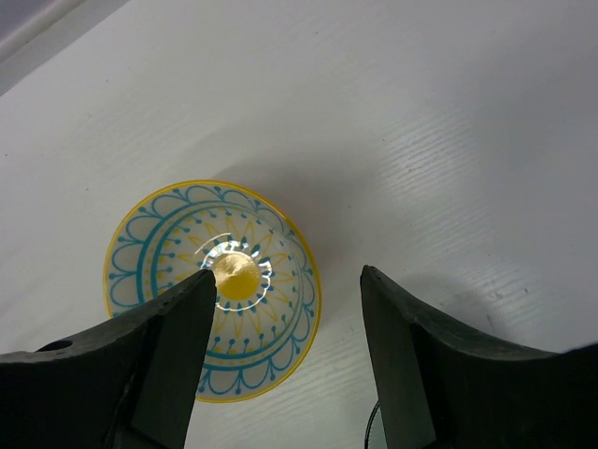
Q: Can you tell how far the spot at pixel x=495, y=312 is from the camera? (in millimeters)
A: The camera is 222 millimeters from the spot at pixel x=495, y=312.
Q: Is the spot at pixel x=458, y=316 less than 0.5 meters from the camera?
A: Yes.
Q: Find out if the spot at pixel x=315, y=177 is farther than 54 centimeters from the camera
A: No.
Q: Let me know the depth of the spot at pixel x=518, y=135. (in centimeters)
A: It's 20.8 centimeters away.
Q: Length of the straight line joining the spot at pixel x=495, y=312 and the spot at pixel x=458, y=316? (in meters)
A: Just about 0.022 meters.
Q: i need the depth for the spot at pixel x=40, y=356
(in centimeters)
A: Looks like 6.3 centimeters.
